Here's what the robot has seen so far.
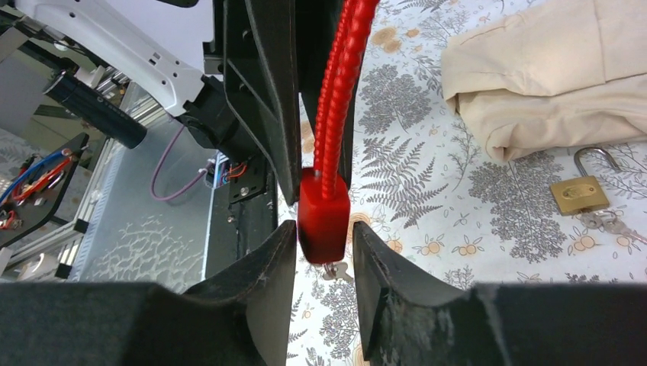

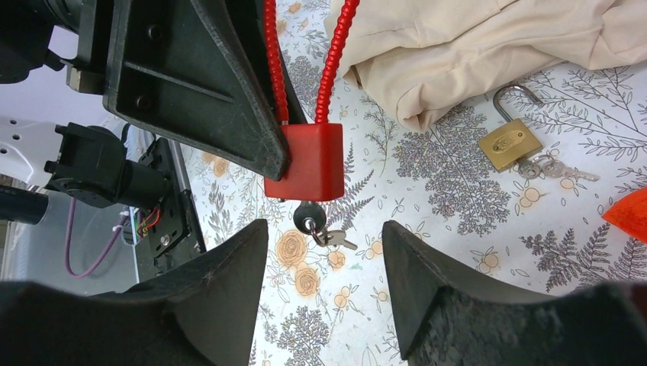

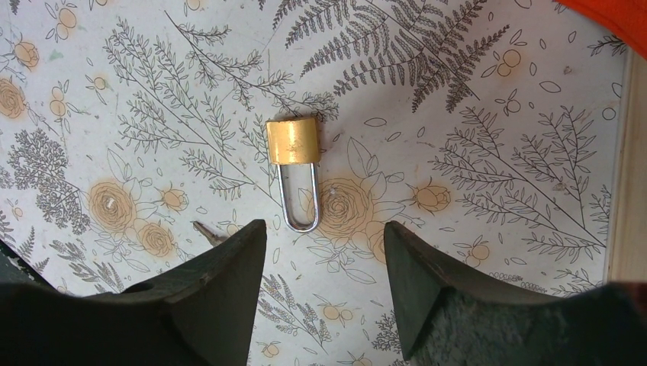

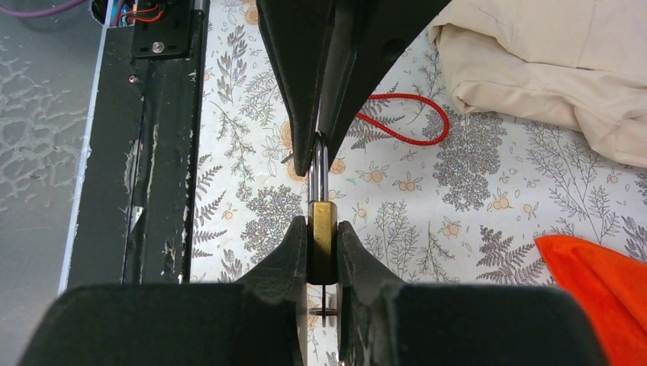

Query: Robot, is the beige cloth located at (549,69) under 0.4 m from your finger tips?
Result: yes
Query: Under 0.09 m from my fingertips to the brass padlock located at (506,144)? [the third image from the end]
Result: no
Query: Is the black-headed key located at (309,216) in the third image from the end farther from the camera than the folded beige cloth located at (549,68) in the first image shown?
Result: no
